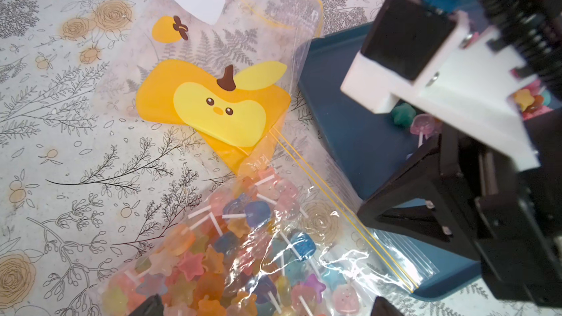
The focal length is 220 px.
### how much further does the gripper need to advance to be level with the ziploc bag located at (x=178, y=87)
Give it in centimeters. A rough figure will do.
The ziploc bag located at (x=178, y=87): 14 centimeters.

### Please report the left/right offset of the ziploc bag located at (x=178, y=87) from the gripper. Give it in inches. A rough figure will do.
3 inches to the left to line up with the ziploc bag located at (x=178, y=87).

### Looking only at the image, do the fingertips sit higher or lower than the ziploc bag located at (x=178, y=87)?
In the image, the fingertips appear lower than the ziploc bag located at (x=178, y=87).

